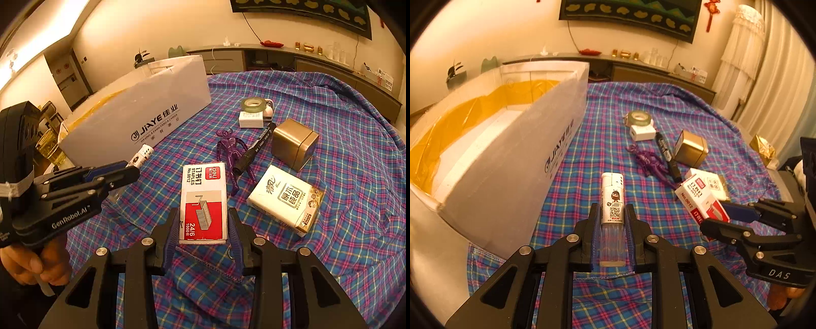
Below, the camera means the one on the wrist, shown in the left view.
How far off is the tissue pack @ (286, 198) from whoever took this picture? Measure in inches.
5.6
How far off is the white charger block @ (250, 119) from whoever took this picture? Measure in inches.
9.7
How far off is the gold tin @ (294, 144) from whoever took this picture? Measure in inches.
6.4
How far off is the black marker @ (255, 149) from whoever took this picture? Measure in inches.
7.7
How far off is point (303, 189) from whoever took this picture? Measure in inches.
5.6
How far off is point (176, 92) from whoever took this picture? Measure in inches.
10.1
